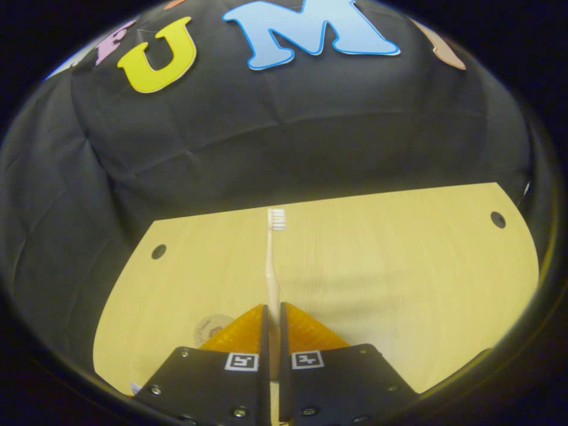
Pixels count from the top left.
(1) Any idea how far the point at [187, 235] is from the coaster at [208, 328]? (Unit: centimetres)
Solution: About 29.5 cm apart.
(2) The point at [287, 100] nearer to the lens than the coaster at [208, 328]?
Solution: Nope
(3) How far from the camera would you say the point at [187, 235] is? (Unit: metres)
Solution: Estimated at 0.458 m.
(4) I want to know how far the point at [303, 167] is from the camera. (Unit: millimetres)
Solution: Close to 509 mm.
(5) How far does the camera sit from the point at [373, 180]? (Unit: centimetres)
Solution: 48.7 cm.
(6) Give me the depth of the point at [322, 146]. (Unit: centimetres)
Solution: The depth is 45.7 cm.
